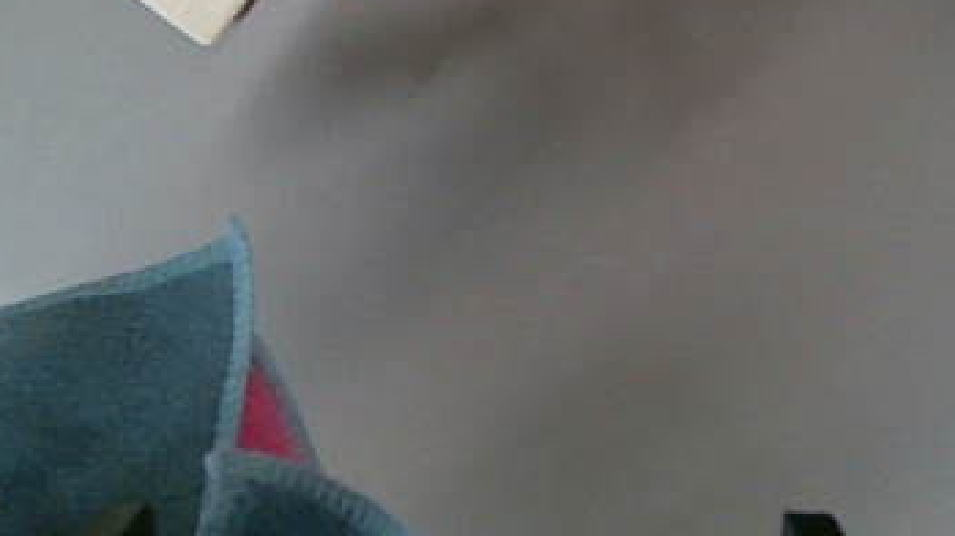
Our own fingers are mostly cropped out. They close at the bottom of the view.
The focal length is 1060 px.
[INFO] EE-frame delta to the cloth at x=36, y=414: Left: 8.0cm, up: 0.9cm and forward: 2.7cm.
